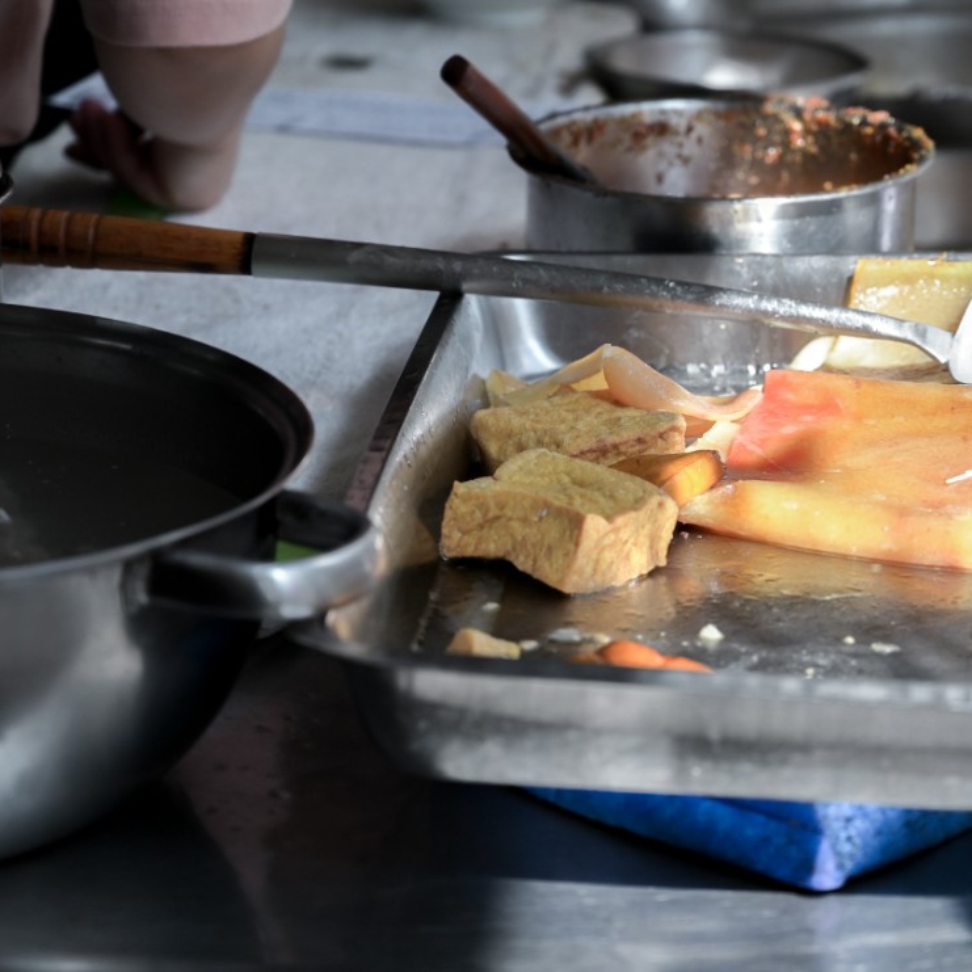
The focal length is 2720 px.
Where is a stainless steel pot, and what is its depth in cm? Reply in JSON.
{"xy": [729, 177], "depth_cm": 113.3}
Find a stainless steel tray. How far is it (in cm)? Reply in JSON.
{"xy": [861, 623], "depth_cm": 77.5}
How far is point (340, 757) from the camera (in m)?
0.763
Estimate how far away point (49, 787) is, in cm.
68.5
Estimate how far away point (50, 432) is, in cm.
77.9
